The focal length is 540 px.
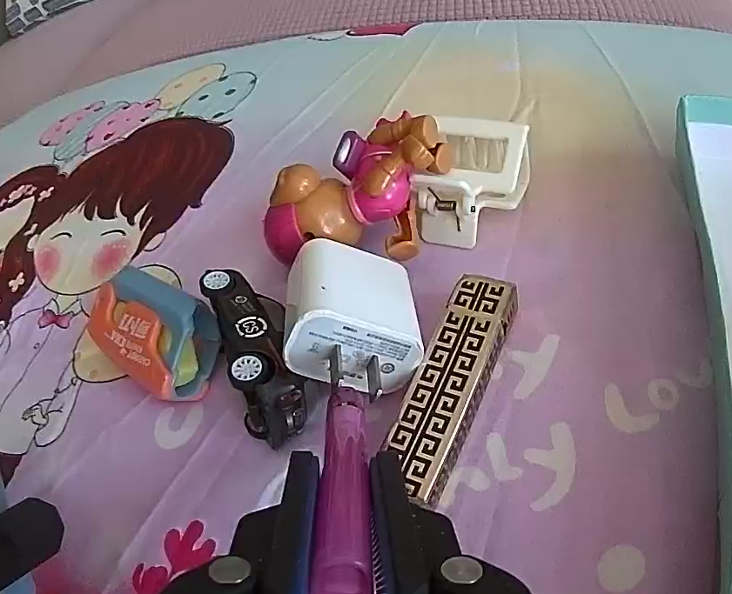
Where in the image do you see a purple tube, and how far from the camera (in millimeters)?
[346, 523], 99 millimeters

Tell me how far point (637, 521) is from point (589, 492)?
0.018 meters

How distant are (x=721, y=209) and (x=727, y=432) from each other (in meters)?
0.105

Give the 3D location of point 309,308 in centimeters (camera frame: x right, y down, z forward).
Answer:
(-1.6, 0.3, 15.6)

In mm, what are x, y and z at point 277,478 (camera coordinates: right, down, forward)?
(-29, 61, 170)

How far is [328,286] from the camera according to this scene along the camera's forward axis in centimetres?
16.3

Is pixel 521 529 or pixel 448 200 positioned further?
pixel 448 200

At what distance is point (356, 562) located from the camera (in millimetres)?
90

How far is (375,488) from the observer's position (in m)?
0.105

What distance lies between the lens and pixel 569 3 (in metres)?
0.340

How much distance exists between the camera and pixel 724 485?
0.374 ft

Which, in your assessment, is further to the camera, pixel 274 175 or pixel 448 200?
pixel 274 175

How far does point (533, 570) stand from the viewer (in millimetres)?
132

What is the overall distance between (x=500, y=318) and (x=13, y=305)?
0.901 ft

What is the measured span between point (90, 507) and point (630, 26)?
392mm

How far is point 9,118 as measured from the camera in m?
0.626

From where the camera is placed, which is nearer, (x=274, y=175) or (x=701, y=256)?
(x=701, y=256)

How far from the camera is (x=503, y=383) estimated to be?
171mm
